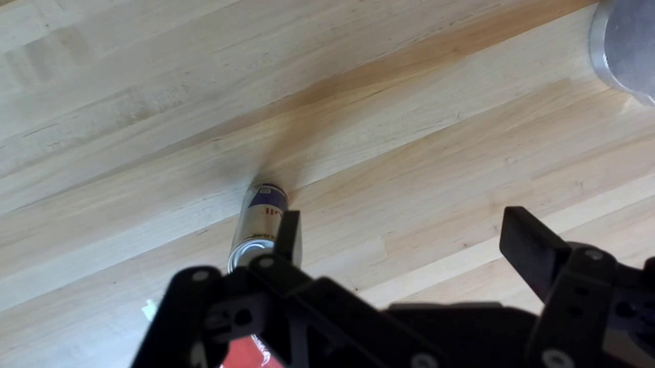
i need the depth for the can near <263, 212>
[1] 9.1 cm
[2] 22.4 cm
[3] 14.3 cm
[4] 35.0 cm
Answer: [4] 35.0 cm
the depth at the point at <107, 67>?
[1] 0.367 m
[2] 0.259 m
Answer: [1] 0.367 m
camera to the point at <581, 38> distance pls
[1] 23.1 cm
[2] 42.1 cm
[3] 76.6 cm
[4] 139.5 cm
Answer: [2] 42.1 cm
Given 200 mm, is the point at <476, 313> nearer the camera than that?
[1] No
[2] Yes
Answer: [2] Yes
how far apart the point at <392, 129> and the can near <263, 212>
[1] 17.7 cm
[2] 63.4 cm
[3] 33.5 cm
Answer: [1] 17.7 cm
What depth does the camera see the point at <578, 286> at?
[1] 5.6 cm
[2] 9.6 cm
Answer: [2] 9.6 cm
